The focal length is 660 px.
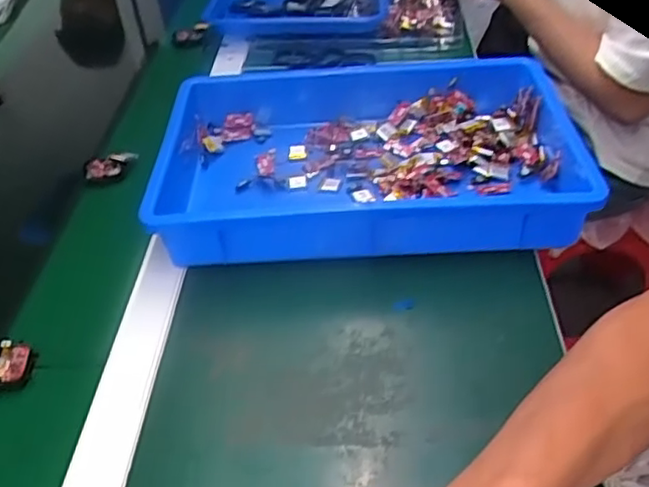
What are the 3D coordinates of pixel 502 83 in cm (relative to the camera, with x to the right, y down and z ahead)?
(18.7, -16.9, 69.8)

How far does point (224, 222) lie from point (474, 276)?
209 mm

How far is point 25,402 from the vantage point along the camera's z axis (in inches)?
19.00

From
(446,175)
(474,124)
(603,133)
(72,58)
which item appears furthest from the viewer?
(72,58)

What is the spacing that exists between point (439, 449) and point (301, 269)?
0.203 meters

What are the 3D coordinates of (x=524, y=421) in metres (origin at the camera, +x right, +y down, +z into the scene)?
(0.115, 0.102, 0.380)

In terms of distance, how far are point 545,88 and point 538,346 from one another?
0.292m

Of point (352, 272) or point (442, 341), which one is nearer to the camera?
point (442, 341)

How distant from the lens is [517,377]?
461 mm

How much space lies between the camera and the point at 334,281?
560mm

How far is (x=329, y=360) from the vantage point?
48.9 centimetres

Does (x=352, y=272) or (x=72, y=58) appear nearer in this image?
(x=352, y=272)

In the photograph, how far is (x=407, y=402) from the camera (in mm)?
454

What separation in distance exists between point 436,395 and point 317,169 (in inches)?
11.06

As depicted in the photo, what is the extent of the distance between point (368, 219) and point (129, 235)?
271 mm

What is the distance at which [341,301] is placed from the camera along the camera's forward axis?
0.540m

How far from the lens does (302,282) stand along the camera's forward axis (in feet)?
1.845

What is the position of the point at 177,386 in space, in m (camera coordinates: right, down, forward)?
(-0.108, 0.105, 0.483)

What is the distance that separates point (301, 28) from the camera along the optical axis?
88.3 centimetres

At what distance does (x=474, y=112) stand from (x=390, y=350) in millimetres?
322

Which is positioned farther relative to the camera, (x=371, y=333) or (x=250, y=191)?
(x=250, y=191)

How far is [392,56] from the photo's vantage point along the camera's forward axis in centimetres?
85.4

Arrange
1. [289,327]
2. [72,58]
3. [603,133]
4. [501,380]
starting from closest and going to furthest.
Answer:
1. [501,380]
2. [289,327]
3. [603,133]
4. [72,58]
